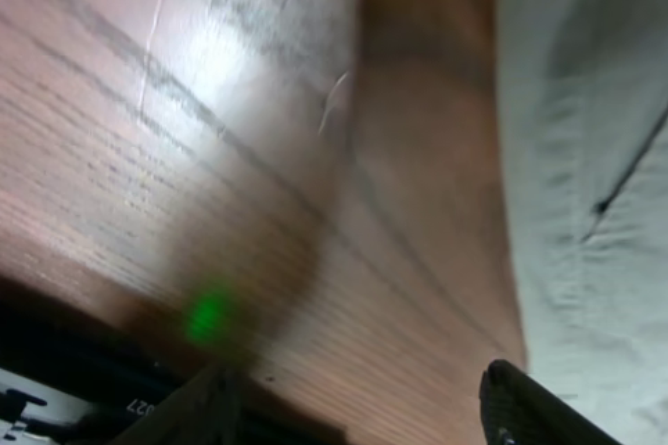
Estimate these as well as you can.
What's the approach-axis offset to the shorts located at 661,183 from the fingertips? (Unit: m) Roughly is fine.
0.07 m
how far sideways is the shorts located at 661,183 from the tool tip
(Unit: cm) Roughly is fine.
10 cm to the right
